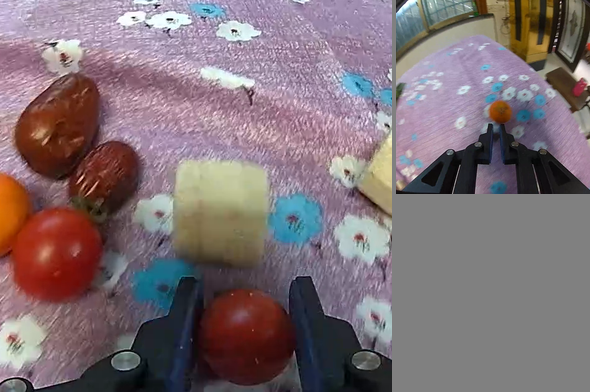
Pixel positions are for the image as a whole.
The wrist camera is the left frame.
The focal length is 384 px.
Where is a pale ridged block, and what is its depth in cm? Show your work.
Pixel: (222, 211)
Opposite edges: (217, 264), (225, 160)
Apparent span = √((225 − 217)² + (264 − 160)²) = 104 px
Physical span ≈ 3.4 cm
Depth = focal length × physical span ÷ apparent span = 384 × 3.4 ÷ 104 = 12.6 cm
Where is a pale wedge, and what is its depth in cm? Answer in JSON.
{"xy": [391, 170], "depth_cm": 14.6}
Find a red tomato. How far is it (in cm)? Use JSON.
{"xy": [245, 336], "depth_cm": 9.6}
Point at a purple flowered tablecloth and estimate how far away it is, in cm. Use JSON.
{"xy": [326, 43], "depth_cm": 23.5}
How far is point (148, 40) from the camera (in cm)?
20.5
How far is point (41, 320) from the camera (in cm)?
11.2
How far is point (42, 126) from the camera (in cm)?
12.9
